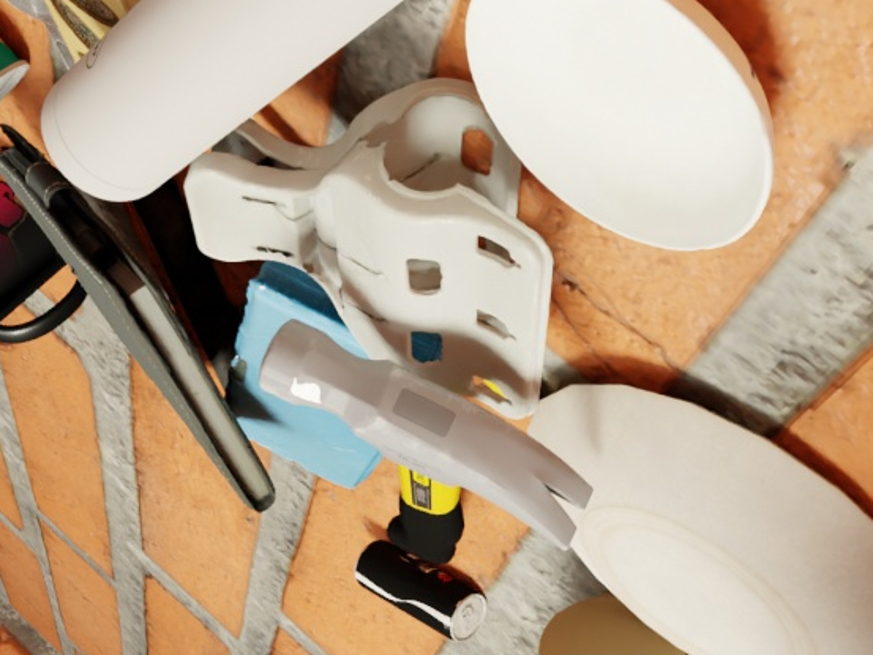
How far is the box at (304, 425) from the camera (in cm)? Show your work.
Opposite edges: (277, 262), (313, 474)
True size ≈ 10.3 cm
Size in the image = √((313 - 277)² + (474 - 262)²) = 215 px
Focal length ≈ 1450 px
Distance from the camera = focal length · true size / size in the image = 1450 · 10.3 / 215 = 69.5 cm
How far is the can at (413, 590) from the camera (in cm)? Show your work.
Opposite edges: (362, 551), (481, 624)
True size ≈ 8.2 cm
Size in the image = √((481 - 362)² + (624 - 551)²) = 140 px
Distance from the camera = focal length · true size / size in the image = 1450 · 8.2 / 140 = 84.9 cm
